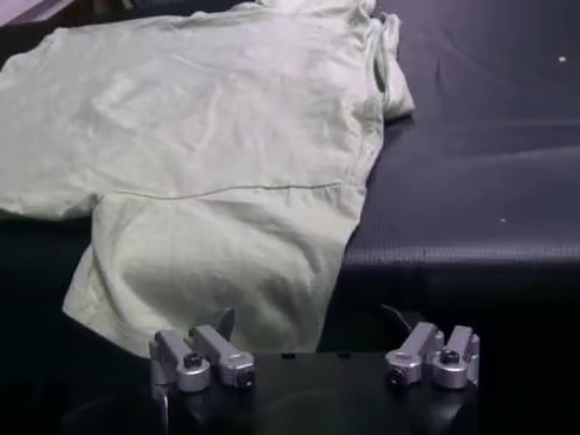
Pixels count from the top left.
The point at x=464, y=279 — depth?
Answer: 23.0 centimetres
The point at x=259, y=63 — depth?
Answer: 44.7 centimetres
The point at x=468, y=189 — depth?
Answer: 26.5 centimetres
The point at x=530, y=106 — depth?
Answer: 31.8 centimetres
The point at x=533, y=114 — depth?
Answer: 31.1 centimetres
The point at x=59, y=58 — depth?
Answer: 57.3 centimetres
